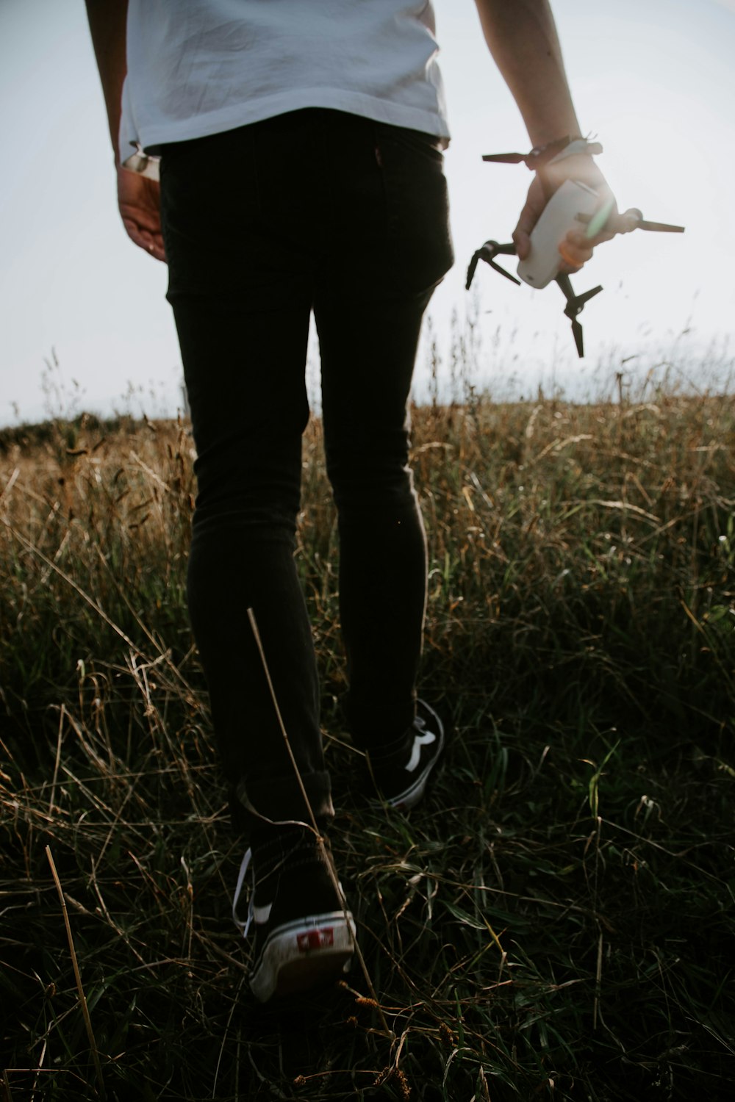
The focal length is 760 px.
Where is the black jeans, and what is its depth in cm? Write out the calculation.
Pixel: (255, 418)
Edges: (299, 815), (310, 109)
Size in the image = √((310 - 299)² + (815 - 109)²) = 706 px
Actual size ≈ 78.2 cm
Depth = focal length × actual size / size in the image = 760 × 78.2 / 706 = 84.2 cm
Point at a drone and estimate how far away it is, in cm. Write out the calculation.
Pixel: (556, 231)
Edges: (531, 286), (600, 147)
Size in the image = √((600 - 531)² + (286 - 147)²) = 155 px
Actual size ≈ 18.8 cm
Depth = focal length × actual size / size in the image = 760 × 18.8 / 155 = 92.2 cm
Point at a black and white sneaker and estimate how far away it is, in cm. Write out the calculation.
Pixel: (295, 917)
Edges: (284, 826), (301, 992)
Size in the image = √((301 - 284)² + (992 - 826)²) = 167 px
Actual size ≈ 17.3 cm
Depth = focal length × actual size / size in the image = 760 × 17.3 / 167 = 78.7 cm
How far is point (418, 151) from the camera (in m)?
0.86
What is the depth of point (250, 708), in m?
0.81
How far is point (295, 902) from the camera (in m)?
0.78
